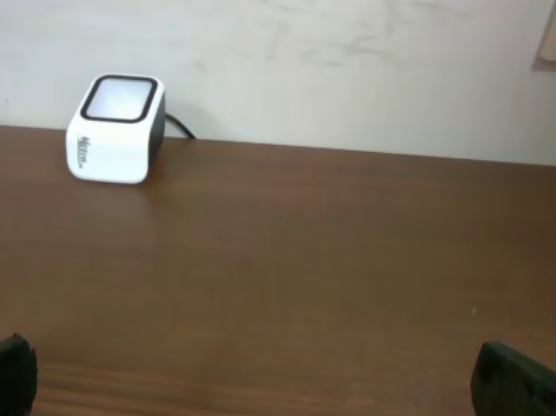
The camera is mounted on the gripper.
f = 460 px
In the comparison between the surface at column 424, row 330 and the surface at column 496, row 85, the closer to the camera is the surface at column 424, row 330.
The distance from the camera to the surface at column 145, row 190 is 49.0 centimeters.
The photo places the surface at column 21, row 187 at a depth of 47.2 centimeters.
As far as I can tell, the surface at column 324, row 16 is 56.0 centimeters from the camera.
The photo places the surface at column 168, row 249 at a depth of 40.3 centimeters.
